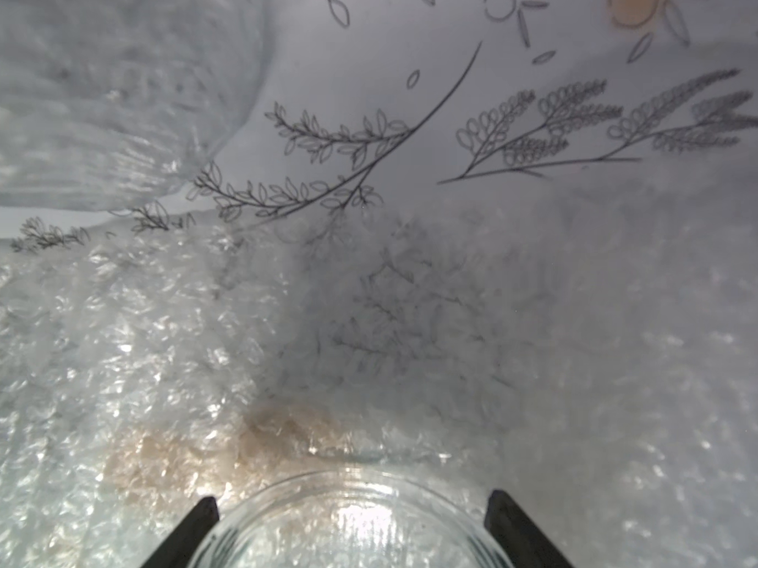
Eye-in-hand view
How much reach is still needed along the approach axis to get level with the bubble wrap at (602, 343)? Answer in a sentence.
In the pointing direction, the distance still to close between the jaws and the bubble wrap at (602, 343) is 19 millimeters.
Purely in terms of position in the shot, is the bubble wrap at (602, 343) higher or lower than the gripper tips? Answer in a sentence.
The bubble wrap at (602, 343) is higher in the shot.
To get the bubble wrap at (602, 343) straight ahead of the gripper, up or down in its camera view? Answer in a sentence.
In my own camera frame, to point at the bubble wrap at (602, 343) I have to go up.
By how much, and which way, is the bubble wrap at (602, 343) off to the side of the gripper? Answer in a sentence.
Lining my fingers up with the bubble wrap at (602, 343) takes a sideways move of 65 millimeters right.
